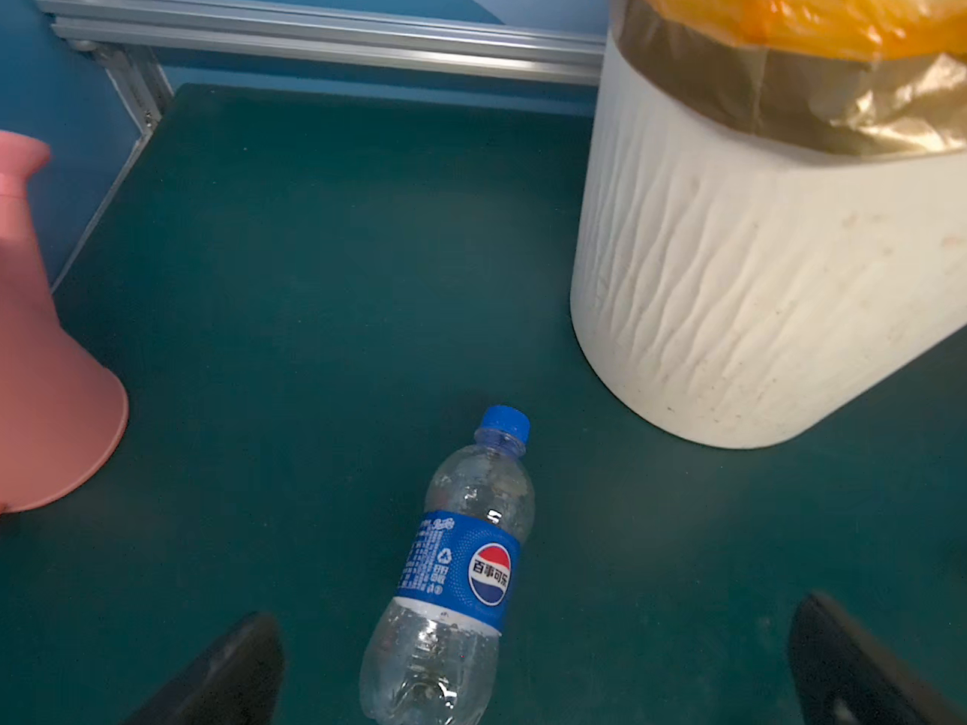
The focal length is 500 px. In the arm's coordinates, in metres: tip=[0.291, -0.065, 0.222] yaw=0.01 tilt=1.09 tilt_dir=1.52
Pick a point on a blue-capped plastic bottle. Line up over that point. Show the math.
Blue-capped plastic bottle: pixel (428, 666)
Spot straight below the gripper: (480, 689)
Gap right in the image ≈ -0.023 m
Gap up in the image ≈ 0.008 m
Image right, in the arm's axes = (cos(yaw), sin(yaw)) = (cos(0.01), sin(0.01)) = (1.000, 0.010)
Image up, in the arm's axes = (-sin(yaw), cos(yaw)) = (-0.010, 1.000)
Move = gap right · image right + gap up · image up = -0.023 · (1.000, 0.010) + 0.008 · (-0.010, 1.000) = (-0.023, 0.008) m
New position = tip + move = (0.291, -0.065) + (-0.023, 0.008) = (0.268, -0.057) m
Length of the move = √((-0.023)² + 0.008²) = 0.024 m
Lined up to begin with (within 0.02 m)? 0.024 ≥ 0.02, so no
